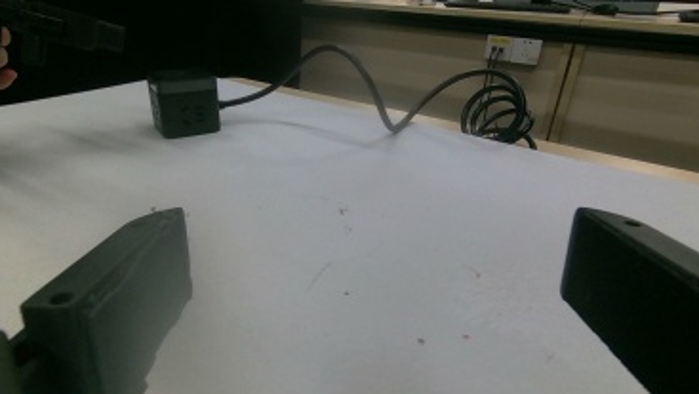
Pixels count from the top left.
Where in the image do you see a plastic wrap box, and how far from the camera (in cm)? This photo doesn't show any plastic wrap box.
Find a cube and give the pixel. (183, 105)
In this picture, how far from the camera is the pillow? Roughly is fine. This photo doesn't show any pillow.
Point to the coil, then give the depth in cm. (499, 107), 50 centimetres
